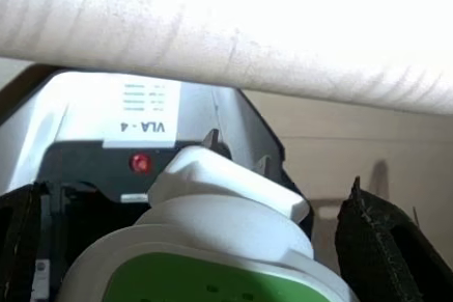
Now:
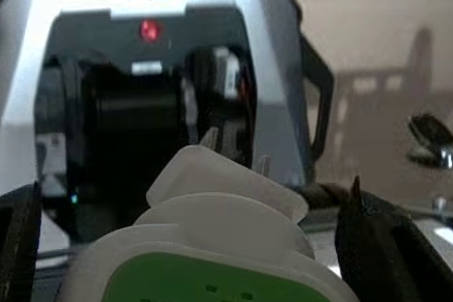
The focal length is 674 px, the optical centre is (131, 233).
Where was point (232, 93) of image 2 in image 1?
hidden
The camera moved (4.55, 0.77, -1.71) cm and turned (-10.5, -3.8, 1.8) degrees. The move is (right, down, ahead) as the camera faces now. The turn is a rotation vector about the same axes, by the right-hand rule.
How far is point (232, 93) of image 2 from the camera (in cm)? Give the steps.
Match in image 1: hidden, so can't triangulate
Depth by eye ≈ 100.3 cm
